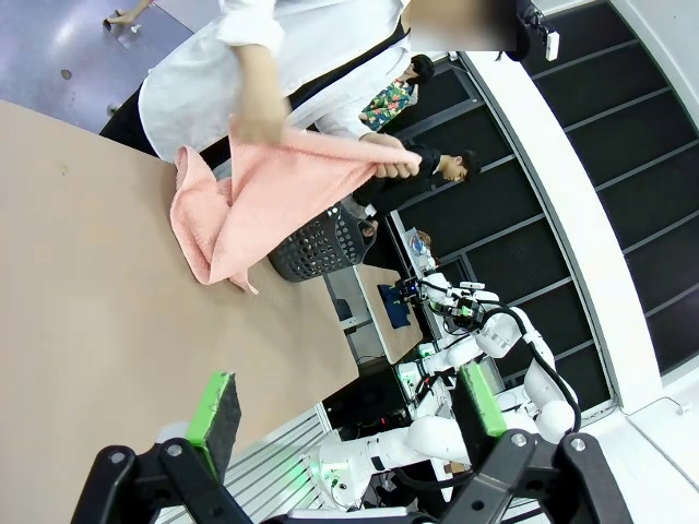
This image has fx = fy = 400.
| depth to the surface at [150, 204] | 0.7 meters. |
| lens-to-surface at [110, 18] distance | 2.0 meters. |
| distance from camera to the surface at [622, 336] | 3.7 meters. |
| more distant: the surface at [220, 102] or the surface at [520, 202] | The surface at [520, 202]. |
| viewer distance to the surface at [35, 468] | 0.3 meters. |
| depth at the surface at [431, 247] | 4.9 meters. |
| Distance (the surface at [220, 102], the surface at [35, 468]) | 0.7 meters. |
